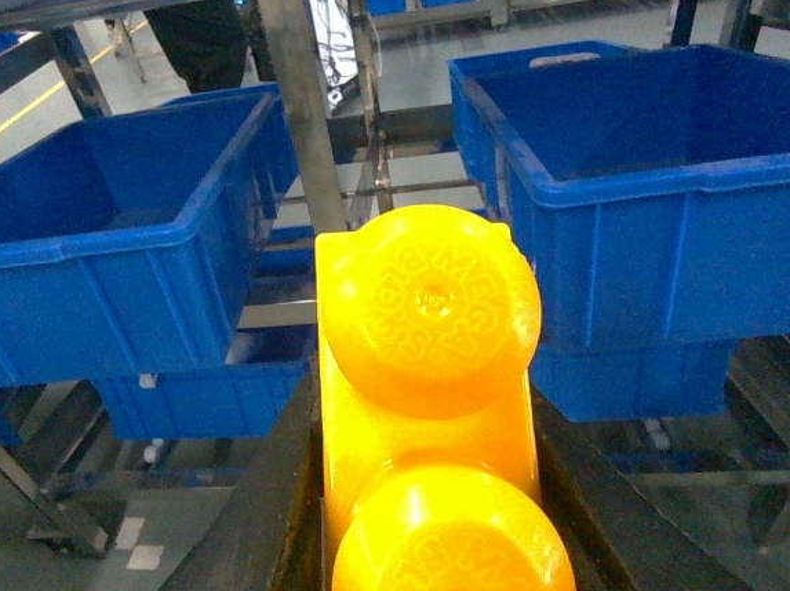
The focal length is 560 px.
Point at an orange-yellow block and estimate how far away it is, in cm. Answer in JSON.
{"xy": [429, 309], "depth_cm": 6.7}
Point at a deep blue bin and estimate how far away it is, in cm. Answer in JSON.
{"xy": [98, 256], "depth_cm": 50.1}
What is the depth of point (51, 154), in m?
0.83
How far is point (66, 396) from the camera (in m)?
1.14
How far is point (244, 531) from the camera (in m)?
0.06
